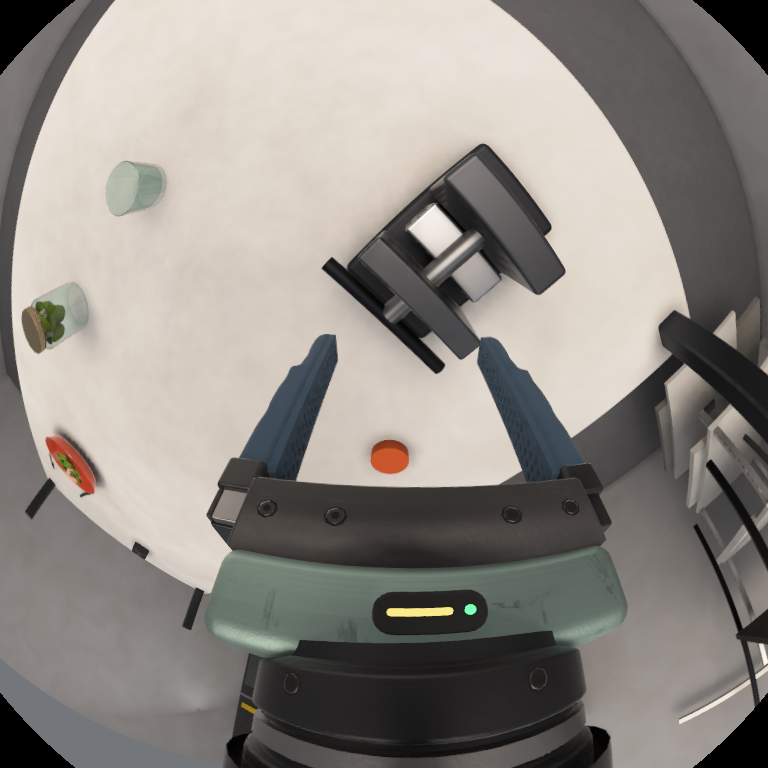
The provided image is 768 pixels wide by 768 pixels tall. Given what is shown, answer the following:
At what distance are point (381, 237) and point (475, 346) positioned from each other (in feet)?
0.39

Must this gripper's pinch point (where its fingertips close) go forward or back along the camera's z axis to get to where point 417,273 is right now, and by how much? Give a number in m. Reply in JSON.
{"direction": "forward", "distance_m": 0.049}

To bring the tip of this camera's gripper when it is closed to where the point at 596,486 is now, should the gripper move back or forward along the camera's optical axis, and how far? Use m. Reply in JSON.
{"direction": "back", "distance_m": 0.099}

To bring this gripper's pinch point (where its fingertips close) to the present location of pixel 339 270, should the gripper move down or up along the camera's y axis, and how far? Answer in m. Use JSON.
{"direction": "up", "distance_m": 0.084}

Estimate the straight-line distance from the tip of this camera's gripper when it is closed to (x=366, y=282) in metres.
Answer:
0.19

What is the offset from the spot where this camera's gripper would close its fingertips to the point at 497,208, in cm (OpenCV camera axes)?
(7.0, -10.9, 1.6)

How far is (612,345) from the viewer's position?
368 mm

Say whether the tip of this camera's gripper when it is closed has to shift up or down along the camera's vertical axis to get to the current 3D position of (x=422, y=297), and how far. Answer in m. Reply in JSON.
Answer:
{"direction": "up", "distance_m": 0.047}

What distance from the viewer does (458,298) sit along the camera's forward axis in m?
0.33

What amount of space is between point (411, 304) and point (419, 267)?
0.06 metres

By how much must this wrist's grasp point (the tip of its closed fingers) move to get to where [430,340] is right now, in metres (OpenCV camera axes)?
(0.047, -0.037, 0.219)

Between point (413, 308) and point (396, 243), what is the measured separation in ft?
0.28

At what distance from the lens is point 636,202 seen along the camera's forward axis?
249 millimetres

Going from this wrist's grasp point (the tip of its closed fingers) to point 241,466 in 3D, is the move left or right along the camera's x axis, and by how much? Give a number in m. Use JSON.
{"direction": "left", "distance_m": 0.055}

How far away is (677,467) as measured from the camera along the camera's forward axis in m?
1.04

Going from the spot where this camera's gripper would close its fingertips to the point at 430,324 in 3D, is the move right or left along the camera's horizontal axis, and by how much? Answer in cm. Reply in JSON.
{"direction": "right", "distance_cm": 2.4}

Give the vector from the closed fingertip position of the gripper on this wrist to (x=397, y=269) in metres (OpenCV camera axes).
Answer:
(-0.004, -0.066, 0.047)

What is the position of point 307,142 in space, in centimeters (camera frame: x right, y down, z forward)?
(-8.8, -27.7, 25.4)

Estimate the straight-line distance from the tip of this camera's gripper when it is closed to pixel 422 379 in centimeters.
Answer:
25.5

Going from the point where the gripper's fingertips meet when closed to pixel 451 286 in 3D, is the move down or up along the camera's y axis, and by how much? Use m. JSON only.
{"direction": "up", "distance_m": 0.091}
